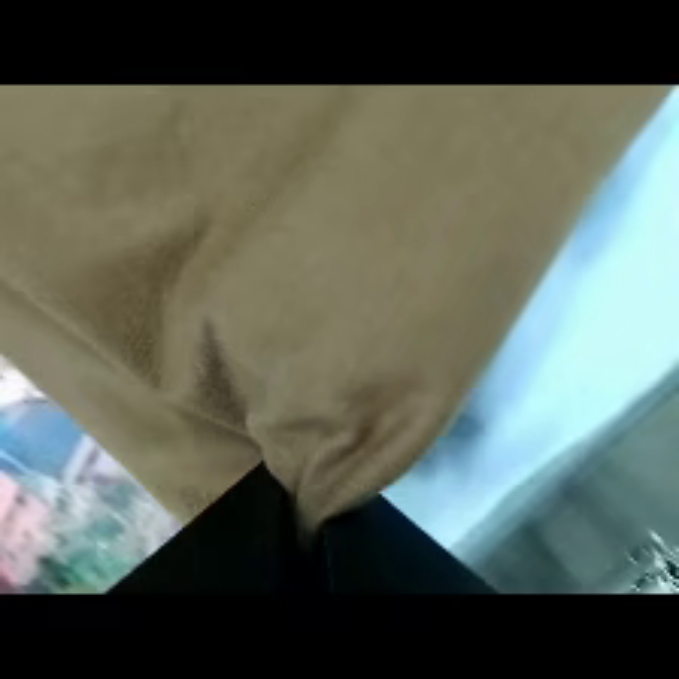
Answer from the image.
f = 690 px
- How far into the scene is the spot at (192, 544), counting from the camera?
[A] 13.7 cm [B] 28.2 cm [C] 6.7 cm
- [A] 13.7 cm
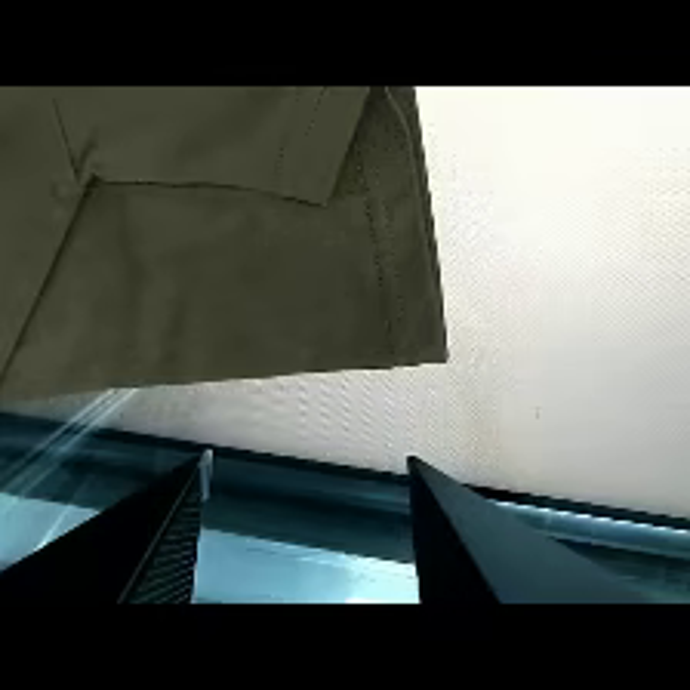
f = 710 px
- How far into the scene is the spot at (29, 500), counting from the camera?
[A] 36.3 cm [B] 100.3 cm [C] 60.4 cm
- [A] 36.3 cm
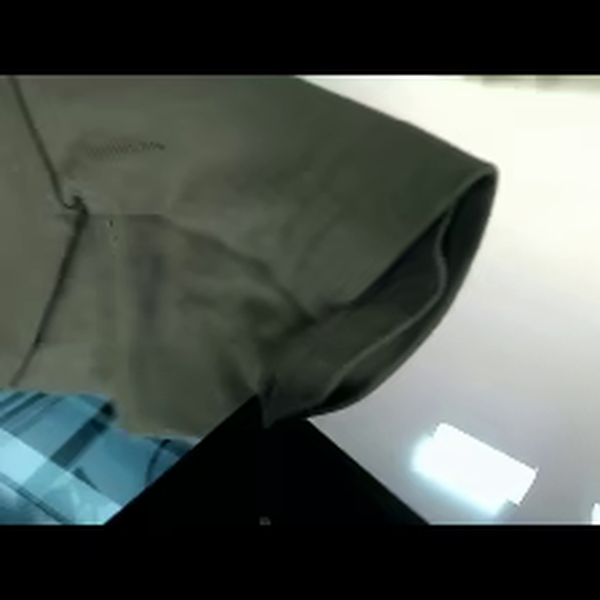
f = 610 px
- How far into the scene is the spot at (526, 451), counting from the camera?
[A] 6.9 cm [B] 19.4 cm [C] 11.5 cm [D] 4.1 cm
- [B] 19.4 cm
